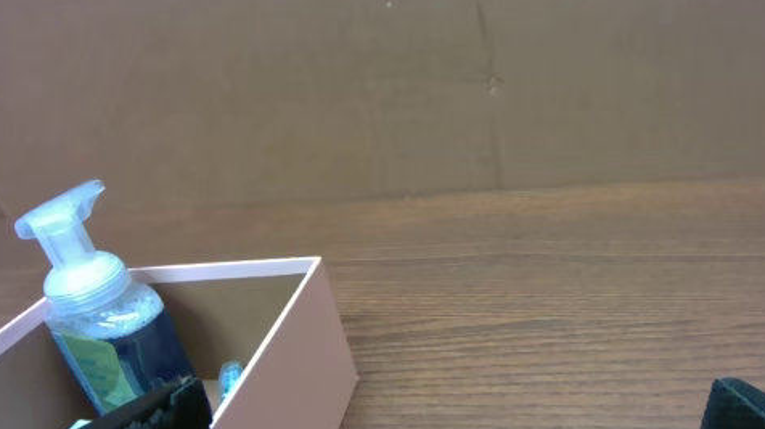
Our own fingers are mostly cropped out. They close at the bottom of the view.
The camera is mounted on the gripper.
Forward gap along the gripper's axis between gripper tips and the box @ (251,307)?
A) 43 centimetres
B) 82 centimetres
C) 23 centimetres
=> C
Lateral offset direction of the box relative to the TCP: left or right?
A) left
B) right
=> A
